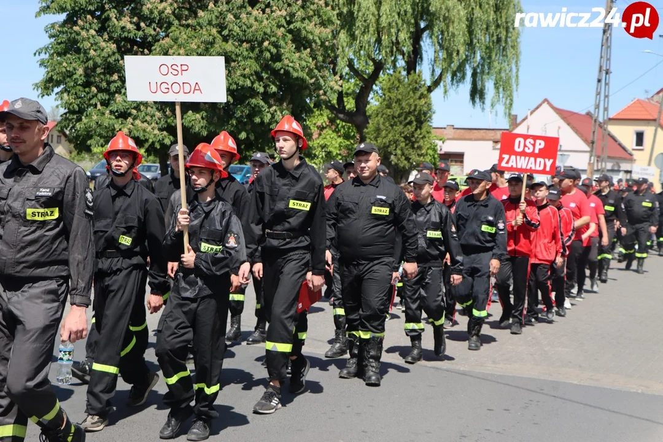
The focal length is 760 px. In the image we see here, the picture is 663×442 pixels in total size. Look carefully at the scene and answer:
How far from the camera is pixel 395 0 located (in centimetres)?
2691

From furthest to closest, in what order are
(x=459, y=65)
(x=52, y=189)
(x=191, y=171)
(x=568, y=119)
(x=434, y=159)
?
(x=568, y=119) > (x=434, y=159) > (x=459, y=65) > (x=191, y=171) > (x=52, y=189)

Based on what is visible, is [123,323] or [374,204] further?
[374,204]

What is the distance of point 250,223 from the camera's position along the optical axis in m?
6.41

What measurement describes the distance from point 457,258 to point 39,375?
534cm

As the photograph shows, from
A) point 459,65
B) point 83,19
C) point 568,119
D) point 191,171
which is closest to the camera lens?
point 191,171

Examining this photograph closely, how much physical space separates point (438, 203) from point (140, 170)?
112ft

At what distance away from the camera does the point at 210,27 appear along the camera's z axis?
2141 cm

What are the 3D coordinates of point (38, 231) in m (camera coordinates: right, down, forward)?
(-1.64, 0.06, 4.23)

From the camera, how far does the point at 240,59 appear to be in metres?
21.1

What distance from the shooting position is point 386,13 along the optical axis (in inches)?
1053

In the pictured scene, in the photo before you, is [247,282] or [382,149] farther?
[382,149]

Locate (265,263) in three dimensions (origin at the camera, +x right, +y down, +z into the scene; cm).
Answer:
(-57, 36, 646)

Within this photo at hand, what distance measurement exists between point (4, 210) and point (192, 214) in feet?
5.22

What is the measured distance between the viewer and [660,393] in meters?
7.36

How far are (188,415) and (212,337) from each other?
605 millimetres

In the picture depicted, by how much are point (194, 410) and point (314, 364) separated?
2604 millimetres

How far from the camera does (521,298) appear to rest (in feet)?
34.0

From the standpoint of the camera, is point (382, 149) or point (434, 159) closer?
point (382, 149)

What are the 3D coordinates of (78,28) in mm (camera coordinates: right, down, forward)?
(-7247, -5508, 21609)

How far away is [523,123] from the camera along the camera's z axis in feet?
238

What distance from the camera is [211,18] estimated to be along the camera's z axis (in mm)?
21344

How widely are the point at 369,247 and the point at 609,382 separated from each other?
9.70ft
